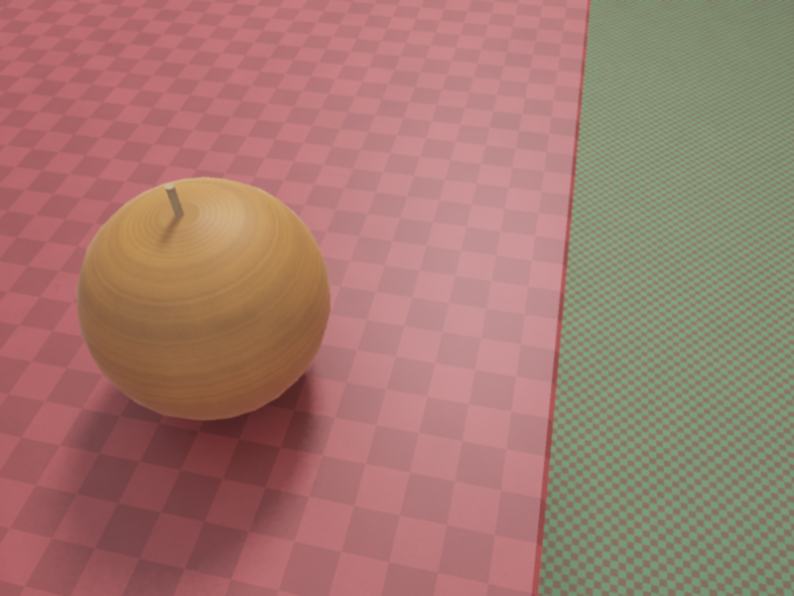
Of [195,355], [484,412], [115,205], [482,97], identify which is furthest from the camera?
[482,97]

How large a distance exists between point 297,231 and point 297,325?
0.093ft

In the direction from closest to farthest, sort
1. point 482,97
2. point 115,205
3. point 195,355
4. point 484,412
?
1. point 195,355
2. point 484,412
3. point 115,205
4. point 482,97

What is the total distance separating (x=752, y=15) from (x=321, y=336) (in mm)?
2284

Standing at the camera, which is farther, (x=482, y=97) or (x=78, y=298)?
(x=482, y=97)

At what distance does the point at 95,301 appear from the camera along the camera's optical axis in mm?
186

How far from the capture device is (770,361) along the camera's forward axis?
1.225 m

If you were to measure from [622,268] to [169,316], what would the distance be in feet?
4.296

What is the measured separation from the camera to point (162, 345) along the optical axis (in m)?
0.180

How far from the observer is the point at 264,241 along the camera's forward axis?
0.191 meters

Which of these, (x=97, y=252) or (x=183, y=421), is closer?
(x=97, y=252)

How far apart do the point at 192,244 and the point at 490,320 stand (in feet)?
0.375

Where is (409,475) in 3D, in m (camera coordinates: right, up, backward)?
(0.004, -0.055, -0.212)

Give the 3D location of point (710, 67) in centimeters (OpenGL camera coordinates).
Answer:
(84.7, 62.4, -186.0)

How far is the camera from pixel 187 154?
1.057ft

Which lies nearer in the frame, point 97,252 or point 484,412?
point 97,252

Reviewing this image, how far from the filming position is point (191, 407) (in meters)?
0.194

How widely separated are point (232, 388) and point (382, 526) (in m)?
0.060

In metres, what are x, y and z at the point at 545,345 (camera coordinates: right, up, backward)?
(0.053, -0.017, -0.244)

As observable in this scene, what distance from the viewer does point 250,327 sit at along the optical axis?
0.185m

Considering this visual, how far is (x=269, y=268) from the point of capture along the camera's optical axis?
0.189 metres

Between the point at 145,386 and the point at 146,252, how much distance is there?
0.037 metres

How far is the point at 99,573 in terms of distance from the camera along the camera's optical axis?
0.195 metres
